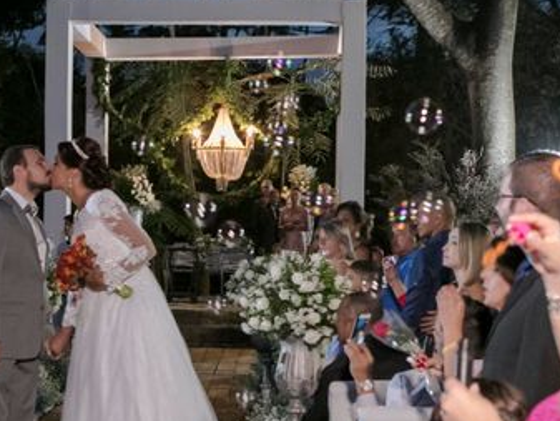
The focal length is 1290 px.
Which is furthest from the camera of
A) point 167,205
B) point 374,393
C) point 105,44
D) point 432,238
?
point 167,205

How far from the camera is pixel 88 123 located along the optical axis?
612 inches

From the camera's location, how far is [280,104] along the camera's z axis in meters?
17.9

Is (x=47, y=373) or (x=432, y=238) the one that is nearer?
(x=432, y=238)

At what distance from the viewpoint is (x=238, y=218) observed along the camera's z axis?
18832mm

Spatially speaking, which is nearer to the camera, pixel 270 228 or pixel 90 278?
pixel 90 278

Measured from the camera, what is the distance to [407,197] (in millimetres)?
9883

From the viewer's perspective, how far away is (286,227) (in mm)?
15066

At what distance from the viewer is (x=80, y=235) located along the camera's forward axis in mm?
6389

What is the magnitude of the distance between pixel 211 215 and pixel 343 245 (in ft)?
32.0

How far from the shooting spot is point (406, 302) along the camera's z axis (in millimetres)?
7650

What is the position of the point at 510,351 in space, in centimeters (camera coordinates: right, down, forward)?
(62, 38, 348)

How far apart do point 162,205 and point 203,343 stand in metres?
2.01

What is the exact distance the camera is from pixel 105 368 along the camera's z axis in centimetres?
632

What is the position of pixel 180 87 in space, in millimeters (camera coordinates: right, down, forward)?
(-1326, -1634, 17264)

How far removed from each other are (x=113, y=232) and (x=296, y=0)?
6030 millimetres

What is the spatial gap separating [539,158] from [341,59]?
8.69m

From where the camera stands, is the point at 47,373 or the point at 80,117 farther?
the point at 80,117

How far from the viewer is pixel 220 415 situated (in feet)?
33.3

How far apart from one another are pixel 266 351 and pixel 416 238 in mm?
1708

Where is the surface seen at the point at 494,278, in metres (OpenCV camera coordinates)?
(0.72, 0.23, 4.33)

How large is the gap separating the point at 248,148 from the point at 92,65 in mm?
2770

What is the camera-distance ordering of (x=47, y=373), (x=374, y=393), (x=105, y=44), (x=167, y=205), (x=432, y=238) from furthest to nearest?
(x=167, y=205) > (x=105, y=44) > (x=47, y=373) > (x=432, y=238) > (x=374, y=393)
